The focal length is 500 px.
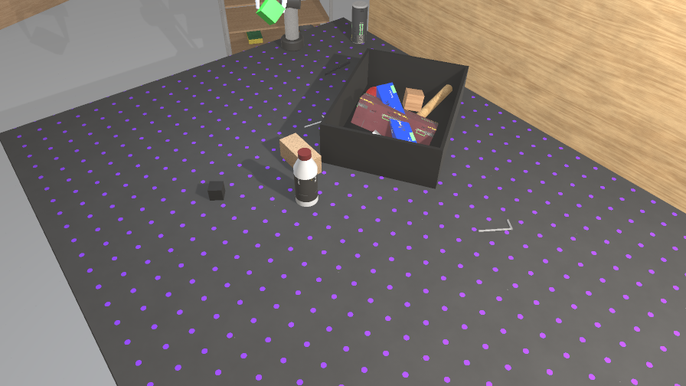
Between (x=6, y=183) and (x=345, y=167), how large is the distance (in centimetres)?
182.0

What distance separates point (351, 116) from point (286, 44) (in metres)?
0.436

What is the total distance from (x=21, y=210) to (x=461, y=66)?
1.913 m

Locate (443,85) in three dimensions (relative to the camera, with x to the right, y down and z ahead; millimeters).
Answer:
(296, -316, 1460)

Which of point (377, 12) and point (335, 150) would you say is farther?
point (377, 12)

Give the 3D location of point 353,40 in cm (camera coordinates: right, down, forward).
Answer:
(3.6, -53.2, 173.1)

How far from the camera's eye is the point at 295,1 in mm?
1578

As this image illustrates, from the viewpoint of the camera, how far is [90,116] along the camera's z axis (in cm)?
140.9

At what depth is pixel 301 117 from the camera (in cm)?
141.8

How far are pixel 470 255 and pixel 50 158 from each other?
1.069m

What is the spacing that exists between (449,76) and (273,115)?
1.705ft

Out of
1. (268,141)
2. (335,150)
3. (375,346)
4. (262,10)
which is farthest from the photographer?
(268,141)

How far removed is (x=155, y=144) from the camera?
1322 mm

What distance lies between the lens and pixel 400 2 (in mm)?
1808

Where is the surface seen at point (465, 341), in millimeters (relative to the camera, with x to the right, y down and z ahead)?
(228, 275, 921)

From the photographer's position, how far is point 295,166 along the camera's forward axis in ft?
3.607

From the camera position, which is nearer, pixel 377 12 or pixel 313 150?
pixel 313 150

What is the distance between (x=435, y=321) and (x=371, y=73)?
0.834m

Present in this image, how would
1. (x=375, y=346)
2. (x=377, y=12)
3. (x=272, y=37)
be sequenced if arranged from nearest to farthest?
(x=375, y=346)
(x=377, y=12)
(x=272, y=37)

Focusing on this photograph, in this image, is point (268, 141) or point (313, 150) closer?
point (313, 150)

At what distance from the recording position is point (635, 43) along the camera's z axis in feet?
4.023

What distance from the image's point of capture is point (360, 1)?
65.71 inches

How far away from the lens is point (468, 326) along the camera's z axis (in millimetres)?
942
